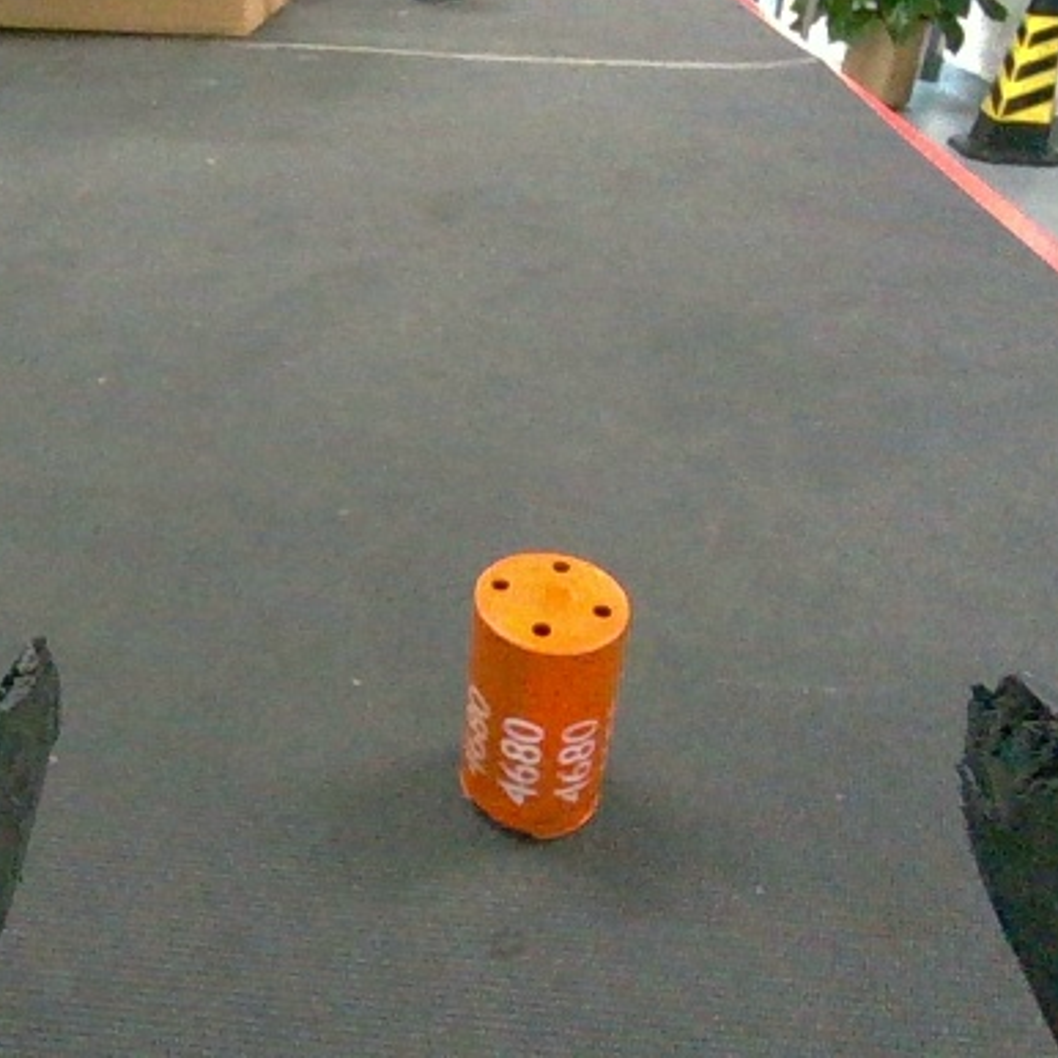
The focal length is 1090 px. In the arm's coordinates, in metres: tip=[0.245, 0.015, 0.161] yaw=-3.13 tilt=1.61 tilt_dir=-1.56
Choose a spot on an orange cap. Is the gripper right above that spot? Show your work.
Orange cap: pixel (541, 689)
Where the gripper would land: below the picture
Offset right in the picture ≈ 0.038 m
Offset up in the picture ≈ 0.158 m
Picture right, in the arm's axes = (cos(yaw), sin(yaw)) = (cos(-3.13), sin(-3.13)) = (-1.000, -0.012)
Picture up, in the arm's axes = (-sin(yaw), cos(yaw)) = (0.012, -1.000)
Move = offset right * picture right + offset up * picture up = 0.038 * (-1.000, -0.012) + 0.158 * (0.012, -1.000) = (-0.036, -0.158) m
Target = tip + move = (0.245, 0.015) + (-0.036, -0.158) = (0.209, -0.143) m
Length of the move = sqrt((-0.036)^2 + (-0.158)^2) = 0.162 m
Lined up (within 0.02 m)? 0.162 >= 0.02, so no
